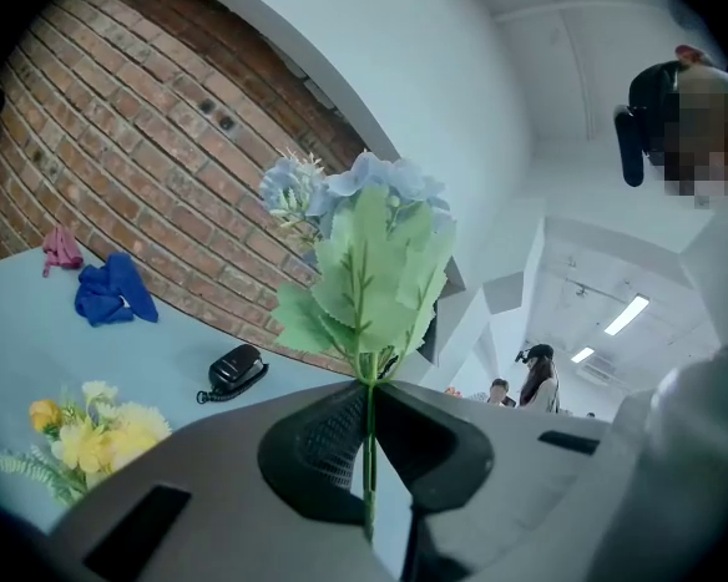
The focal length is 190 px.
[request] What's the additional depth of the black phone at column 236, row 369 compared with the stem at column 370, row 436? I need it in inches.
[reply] 7.9 inches
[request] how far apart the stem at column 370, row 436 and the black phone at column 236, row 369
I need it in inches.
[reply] 12.5 inches
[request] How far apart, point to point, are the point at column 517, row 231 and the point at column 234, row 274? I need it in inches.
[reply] 48.9 inches
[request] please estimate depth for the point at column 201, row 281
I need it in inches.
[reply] 15.2 inches
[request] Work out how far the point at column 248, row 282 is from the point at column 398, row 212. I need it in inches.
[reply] 19.1 inches
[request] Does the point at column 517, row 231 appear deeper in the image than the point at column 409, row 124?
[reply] yes
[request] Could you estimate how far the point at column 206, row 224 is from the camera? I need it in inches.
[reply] 14.0 inches
